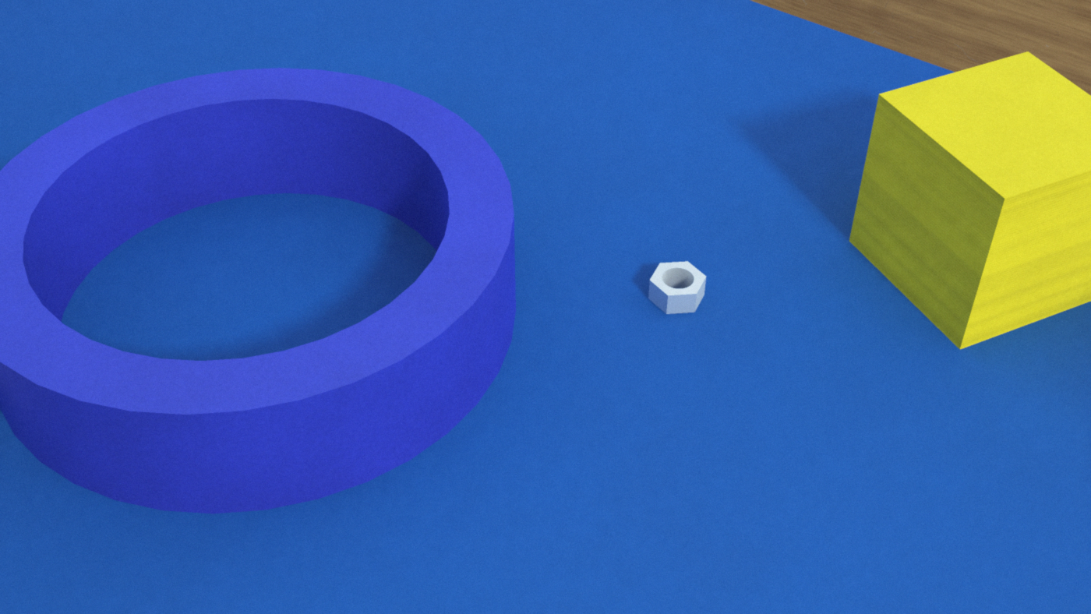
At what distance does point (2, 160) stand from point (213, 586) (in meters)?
0.133

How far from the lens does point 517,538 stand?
0.698 ft

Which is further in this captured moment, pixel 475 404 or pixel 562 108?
pixel 562 108

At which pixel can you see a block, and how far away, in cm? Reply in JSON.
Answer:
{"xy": [981, 196], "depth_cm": 22.7}

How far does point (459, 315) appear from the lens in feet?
0.712

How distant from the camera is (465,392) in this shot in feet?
0.752

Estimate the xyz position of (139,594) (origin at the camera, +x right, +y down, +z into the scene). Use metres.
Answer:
(-0.064, 0.045, 0.204)

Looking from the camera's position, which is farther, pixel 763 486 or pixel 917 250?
pixel 917 250

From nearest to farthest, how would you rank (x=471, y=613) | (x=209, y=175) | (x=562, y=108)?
(x=471, y=613) → (x=209, y=175) → (x=562, y=108)

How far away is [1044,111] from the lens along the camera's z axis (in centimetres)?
24.1

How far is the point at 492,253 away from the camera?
0.229m

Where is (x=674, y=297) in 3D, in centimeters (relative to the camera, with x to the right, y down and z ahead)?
(2.5, -0.2, 25.0)

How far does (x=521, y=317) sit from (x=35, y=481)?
0.092 m

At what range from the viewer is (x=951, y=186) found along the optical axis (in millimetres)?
234

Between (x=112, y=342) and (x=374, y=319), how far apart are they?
0.062 metres

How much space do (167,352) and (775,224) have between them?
0.411 ft

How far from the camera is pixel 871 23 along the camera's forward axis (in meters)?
0.740

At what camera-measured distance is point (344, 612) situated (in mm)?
202
